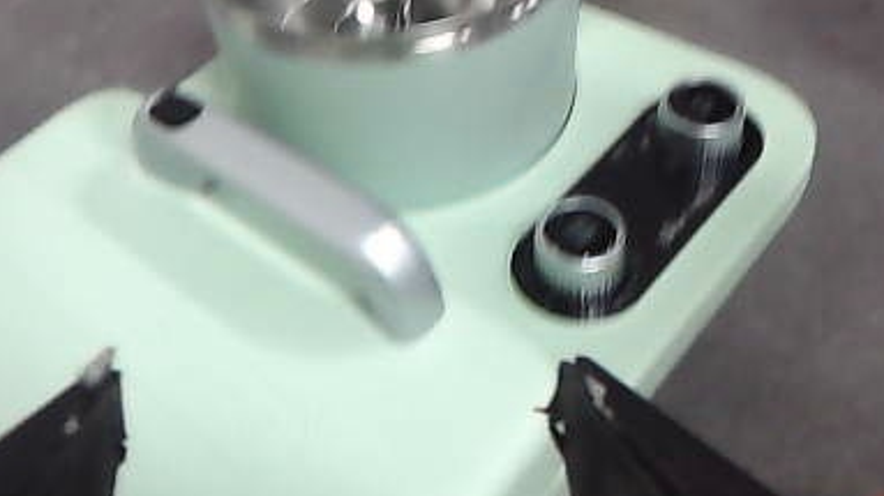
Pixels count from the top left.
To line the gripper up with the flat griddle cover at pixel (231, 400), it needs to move 4 cm left.
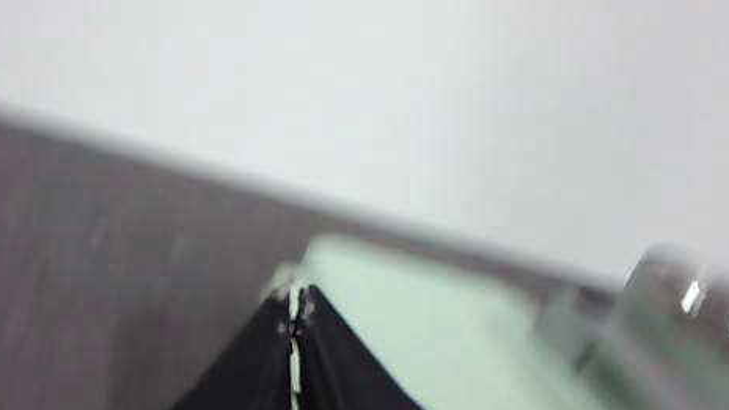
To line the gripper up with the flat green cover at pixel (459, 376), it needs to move 8 cm right.
